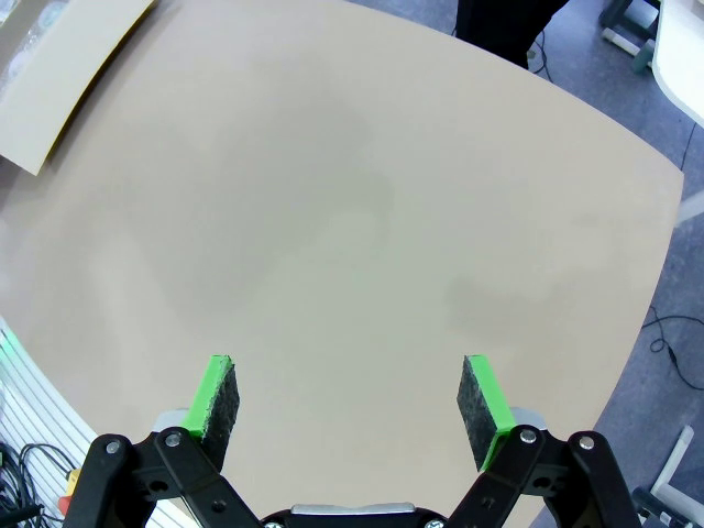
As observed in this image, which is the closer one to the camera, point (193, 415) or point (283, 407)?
point (193, 415)

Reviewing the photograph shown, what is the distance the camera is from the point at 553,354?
32.5 centimetres

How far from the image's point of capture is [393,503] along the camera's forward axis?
323 mm

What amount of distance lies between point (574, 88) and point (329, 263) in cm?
118.1

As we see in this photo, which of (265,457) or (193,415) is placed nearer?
(193,415)

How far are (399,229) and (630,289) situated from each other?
23.8 centimetres

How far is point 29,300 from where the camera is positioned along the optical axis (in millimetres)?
418

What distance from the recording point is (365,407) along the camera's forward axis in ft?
1.120

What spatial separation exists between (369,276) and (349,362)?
0.260ft

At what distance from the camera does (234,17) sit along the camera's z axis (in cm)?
41.9

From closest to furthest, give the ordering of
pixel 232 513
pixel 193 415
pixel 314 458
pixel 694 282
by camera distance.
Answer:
pixel 232 513, pixel 193 415, pixel 314 458, pixel 694 282

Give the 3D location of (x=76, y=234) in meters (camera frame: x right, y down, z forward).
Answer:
(-0.349, -0.046, 0.416)

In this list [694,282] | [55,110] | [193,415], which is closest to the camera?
[193,415]

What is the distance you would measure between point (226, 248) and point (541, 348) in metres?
0.315

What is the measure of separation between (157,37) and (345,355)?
492mm

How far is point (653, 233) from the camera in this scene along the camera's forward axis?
32.3 cm

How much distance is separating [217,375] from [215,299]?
10.59 inches

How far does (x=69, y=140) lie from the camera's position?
44.2 cm

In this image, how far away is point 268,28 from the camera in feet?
1.340

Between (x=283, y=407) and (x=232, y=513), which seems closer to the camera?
(x=232, y=513)

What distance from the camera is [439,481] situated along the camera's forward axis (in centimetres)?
32.2

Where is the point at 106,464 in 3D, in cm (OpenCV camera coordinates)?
(-6.2, 4.9, 7.8)

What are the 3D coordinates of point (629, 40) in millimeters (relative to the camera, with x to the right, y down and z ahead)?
(1043, -871, 1045)
